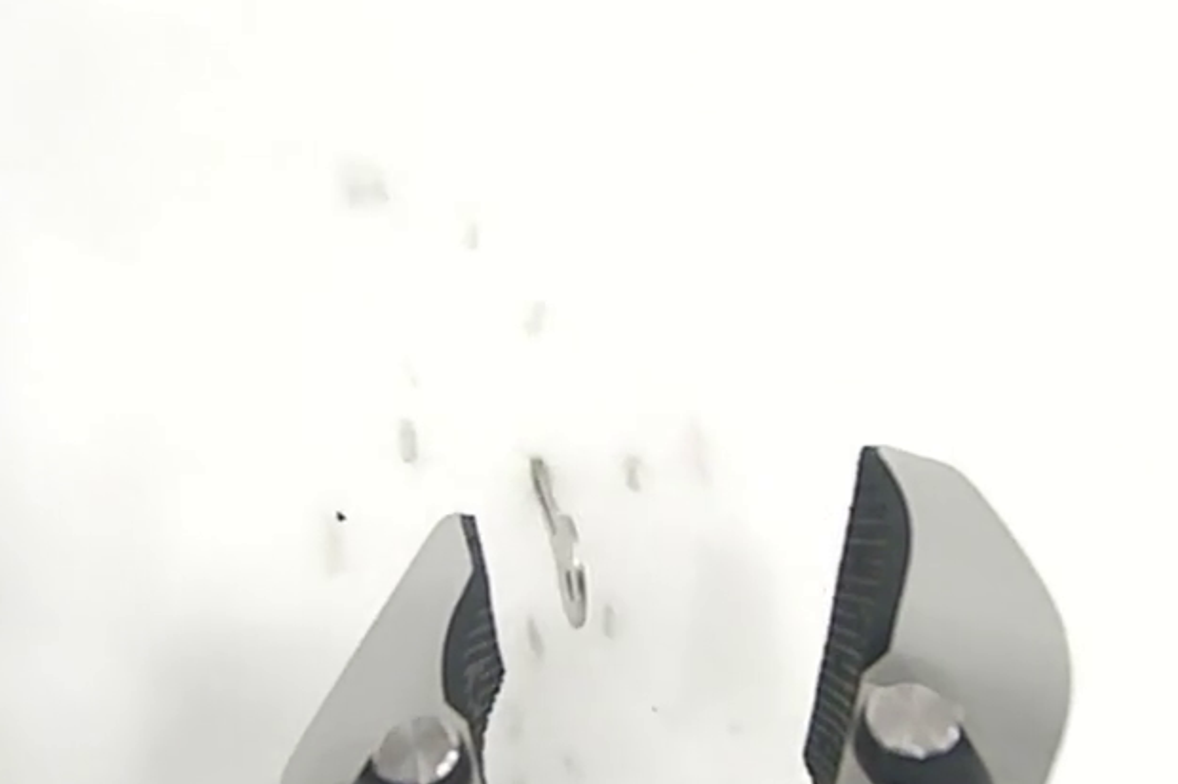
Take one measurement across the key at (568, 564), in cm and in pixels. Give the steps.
Actual size ≈ 3.3 cm
Edge pixels: (540, 457), (584, 625)
Apparent size = √((584 - 540)² + (625 - 457)²) = 174 px
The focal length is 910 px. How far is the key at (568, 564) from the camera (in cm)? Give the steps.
Distance = focal length × actual size / apparent size = 910 × 3.3 / 174 = 17.3 cm
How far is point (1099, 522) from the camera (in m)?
0.183
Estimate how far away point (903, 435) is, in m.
0.181
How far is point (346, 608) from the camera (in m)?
0.164
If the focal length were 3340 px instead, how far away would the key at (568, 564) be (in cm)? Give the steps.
Distance = focal length × actual size / apparent size = 3340 × 3.3 / 174 = 63.3 cm
